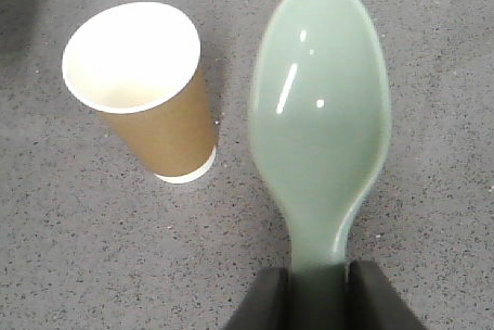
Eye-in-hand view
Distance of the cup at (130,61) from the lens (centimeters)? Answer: 39.1 cm
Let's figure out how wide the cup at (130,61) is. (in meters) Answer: 0.082 m
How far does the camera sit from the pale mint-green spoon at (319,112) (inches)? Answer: 6.2 in
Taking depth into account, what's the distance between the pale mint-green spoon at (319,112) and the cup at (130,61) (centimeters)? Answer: 27.6 cm
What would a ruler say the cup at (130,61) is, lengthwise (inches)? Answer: 5.1 in
